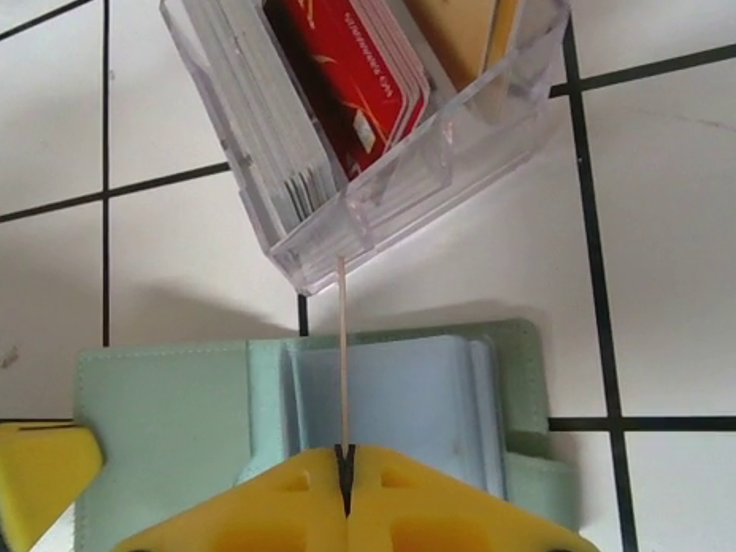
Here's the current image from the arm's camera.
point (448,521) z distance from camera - 71 millimetres
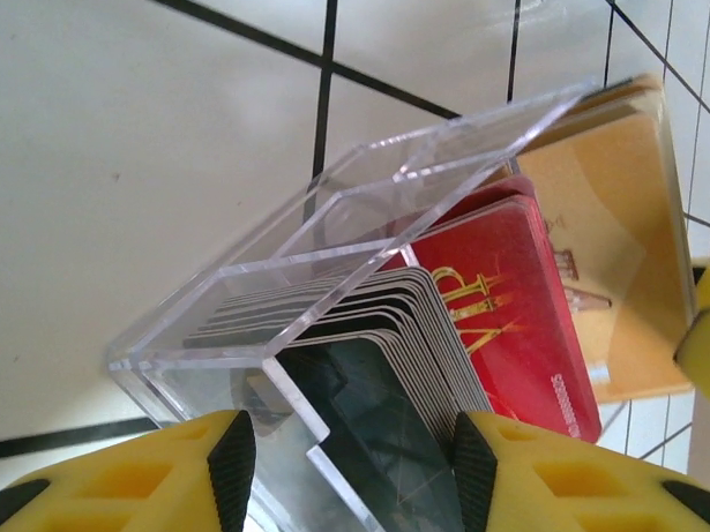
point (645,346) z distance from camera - 132 millimetres
